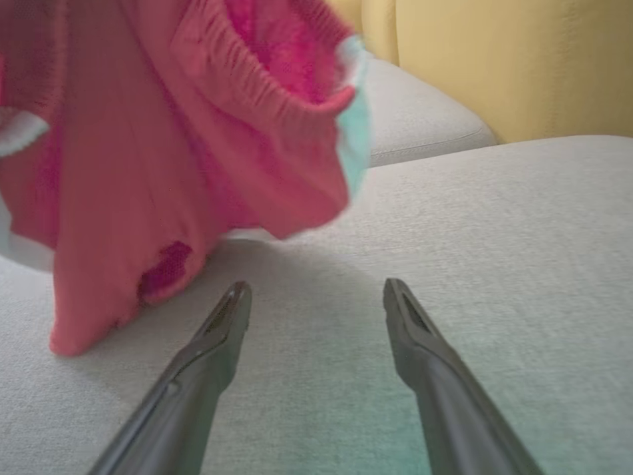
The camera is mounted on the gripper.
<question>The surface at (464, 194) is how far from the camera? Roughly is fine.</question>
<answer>about 30 cm</answer>
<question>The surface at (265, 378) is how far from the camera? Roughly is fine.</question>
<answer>about 17 cm</answer>
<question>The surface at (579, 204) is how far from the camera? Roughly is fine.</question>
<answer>about 25 cm</answer>
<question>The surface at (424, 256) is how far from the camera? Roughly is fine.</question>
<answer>about 23 cm</answer>
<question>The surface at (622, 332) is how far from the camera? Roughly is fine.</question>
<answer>about 16 cm</answer>
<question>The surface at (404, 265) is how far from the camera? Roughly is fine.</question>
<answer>about 23 cm</answer>
